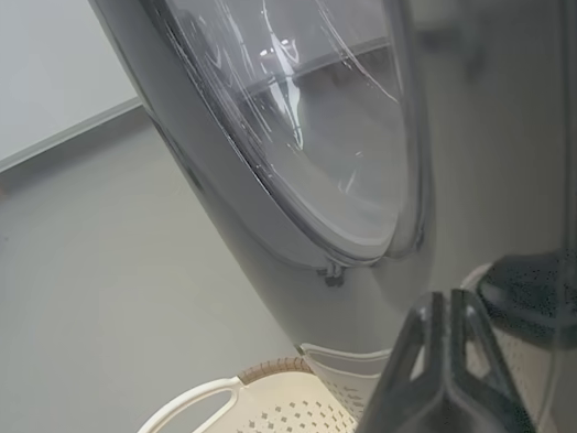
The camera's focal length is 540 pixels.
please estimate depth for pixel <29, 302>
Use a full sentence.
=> Pixel <29, 302> appears at a camera distance of 84 cm.
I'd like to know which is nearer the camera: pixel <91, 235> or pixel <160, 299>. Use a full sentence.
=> Measured from the camera, the closer of pixel <91, 235> and pixel <160, 299> is pixel <160, 299>.
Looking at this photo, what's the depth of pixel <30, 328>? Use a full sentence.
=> In camera coordinates, pixel <30, 328> has a depth of 79 cm.
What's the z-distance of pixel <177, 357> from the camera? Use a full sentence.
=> Measured from the camera, pixel <177, 357> is 70 cm away.
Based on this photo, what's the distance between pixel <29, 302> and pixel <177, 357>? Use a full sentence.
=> Measured point to point, pixel <29, 302> and pixel <177, 357> are 25 cm apart.
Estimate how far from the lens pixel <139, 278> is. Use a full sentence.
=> The z-distance from the camera to pixel <139, 278> is 83 cm.
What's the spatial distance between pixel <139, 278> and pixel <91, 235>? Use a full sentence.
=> A string stretched from pixel <139, 278> to pixel <91, 235> would measure 14 cm.
